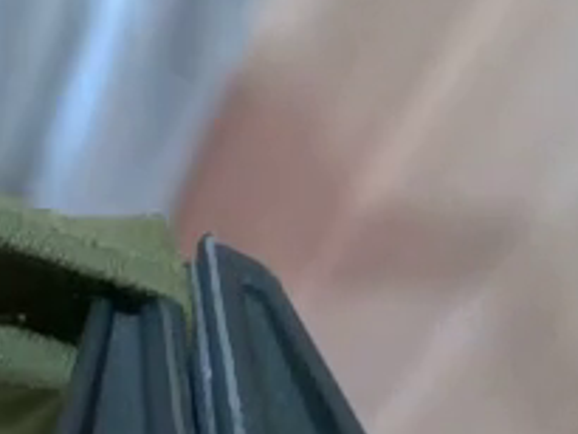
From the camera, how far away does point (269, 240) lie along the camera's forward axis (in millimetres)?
540

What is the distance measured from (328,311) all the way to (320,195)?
69 mm

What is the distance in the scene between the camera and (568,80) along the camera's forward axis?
19.10 inches

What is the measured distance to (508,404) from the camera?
0.538 metres

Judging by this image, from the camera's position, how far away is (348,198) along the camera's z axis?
523 mm

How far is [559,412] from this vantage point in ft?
1.752

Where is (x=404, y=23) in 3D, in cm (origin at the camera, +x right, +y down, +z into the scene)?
(5.5, -9.5, 49.2)

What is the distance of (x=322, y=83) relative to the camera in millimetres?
508

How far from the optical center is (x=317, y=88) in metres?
0.508

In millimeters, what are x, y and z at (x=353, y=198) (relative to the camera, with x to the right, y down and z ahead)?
(33, -9, 522)

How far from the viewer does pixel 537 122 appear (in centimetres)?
49.4

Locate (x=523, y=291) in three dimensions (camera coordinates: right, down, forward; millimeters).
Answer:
(121, 41, 519)

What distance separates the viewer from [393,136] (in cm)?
50.8
